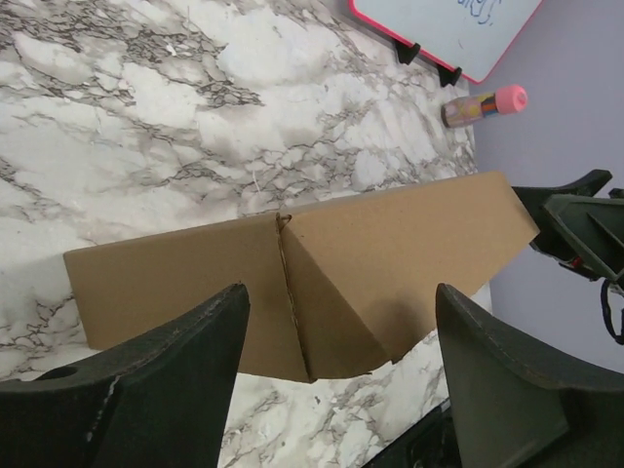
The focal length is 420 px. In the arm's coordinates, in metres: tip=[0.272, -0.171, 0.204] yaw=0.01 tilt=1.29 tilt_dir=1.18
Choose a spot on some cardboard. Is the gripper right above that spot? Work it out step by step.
Cardboard: pixel (340, 262)
Spot straight below the gripper: (340, 292)
Error right in the image ≈ 0.001 m
Error up in the image ≈ 0.011 m
Image right, in the arm's axes = (cos(yaw), sin(yaw)) = (cos(0.01), sin(0.01)) = (1.000, 0.010)
Image up, in the arm's axes = (-sin(yaw), cos(yaw)) = (-0.010, 1.000)
Move = error right × image right + error up × image up = 0.001 × (1.000, 0.010) + 0.011 × (-0.010, 1.000) = (0.001, 0.011) m
New position = tip + move = (0.272, -0.171) + (0.001, 0.011) = (0.273, -0.160) m
Length of the move = √(0.001² + 0.011²) = 0.011 m
Lined up (within 0.02 m)? 0.011 < 0.02, so yes
